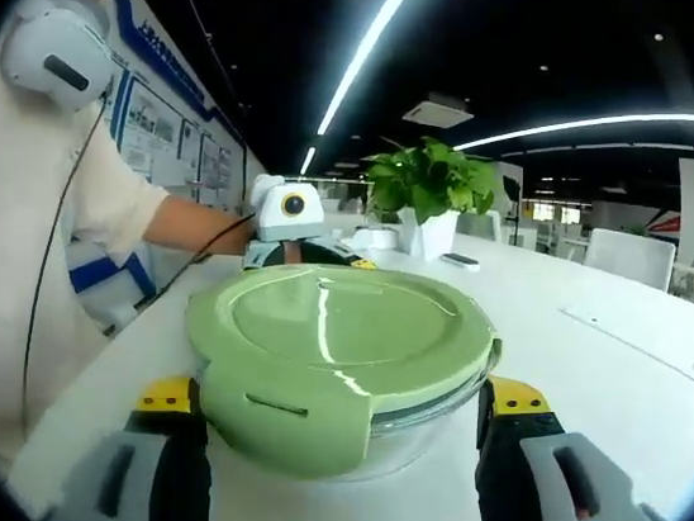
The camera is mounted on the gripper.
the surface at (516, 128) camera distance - 3.62 meters
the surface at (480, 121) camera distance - 3.80 meters
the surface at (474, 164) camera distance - 0.57 meters
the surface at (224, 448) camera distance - 0.11 meters
